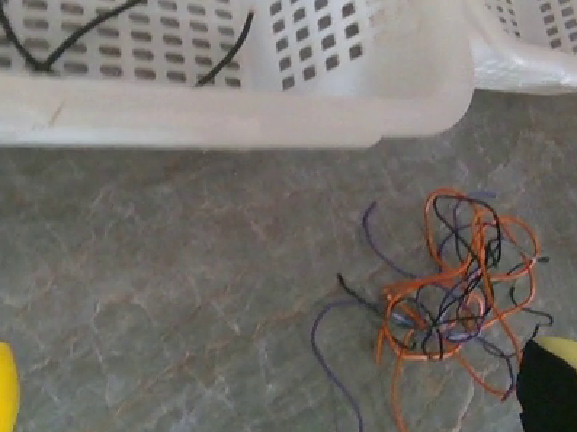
Q1. How far forward must the end effector still travel before its fingertips come level with the white basket at pixel (x=162, y=106)? Report lengths in centimeters. No need to be exact. Spell it out.
A1. seven centimetres

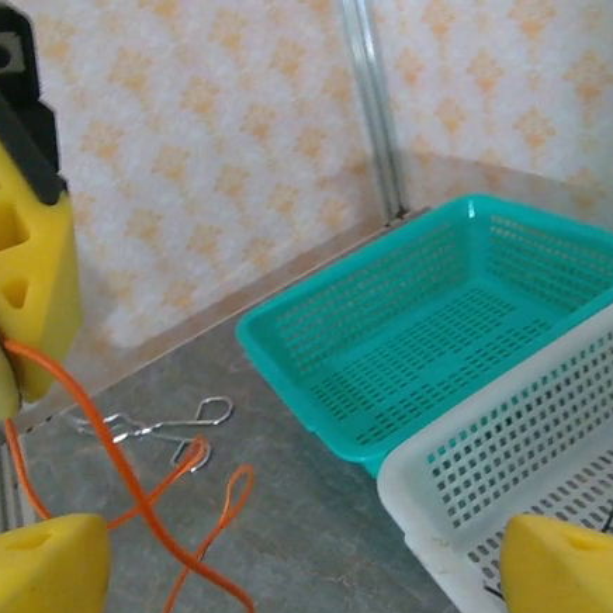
Q2. How far forward must the end effector still travel before its fingertips come level with the white perforated plastic basket at pixel (x=523, y=450)? Report lengths in centimeters. No need to be exact. Spell it out.
A2. twenty-nine centimetres

